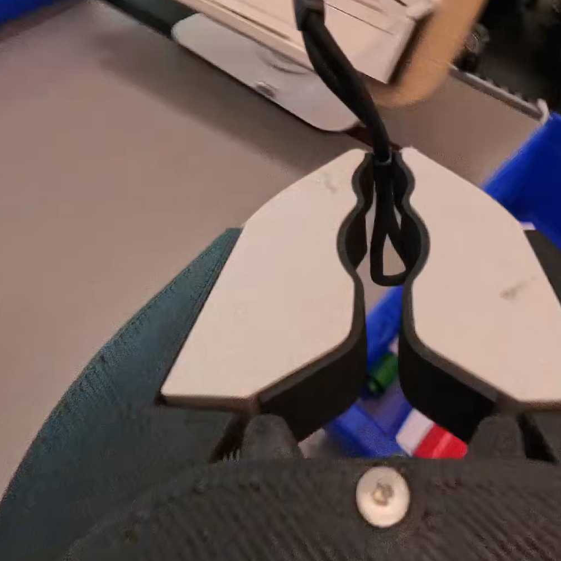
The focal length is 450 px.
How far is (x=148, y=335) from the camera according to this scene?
82mm

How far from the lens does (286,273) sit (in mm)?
88

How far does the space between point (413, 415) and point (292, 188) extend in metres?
0.216

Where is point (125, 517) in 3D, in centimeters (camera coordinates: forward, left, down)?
(6.0, 1.5, 2.4)

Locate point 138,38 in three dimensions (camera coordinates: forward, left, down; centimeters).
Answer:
(46.8, 14.5, -25.1)

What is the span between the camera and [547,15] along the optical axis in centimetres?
188.6

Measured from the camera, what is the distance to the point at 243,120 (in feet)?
1.403

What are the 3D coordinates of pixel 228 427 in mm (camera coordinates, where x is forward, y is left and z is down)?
(69, 6, 19)

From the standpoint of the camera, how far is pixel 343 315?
78 millimetres

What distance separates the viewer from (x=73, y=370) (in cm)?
32.3

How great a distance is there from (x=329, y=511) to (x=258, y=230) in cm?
5.6

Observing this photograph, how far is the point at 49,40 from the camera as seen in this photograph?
0.454m

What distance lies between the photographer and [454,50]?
0.290 metres

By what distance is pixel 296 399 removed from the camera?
0.074 m
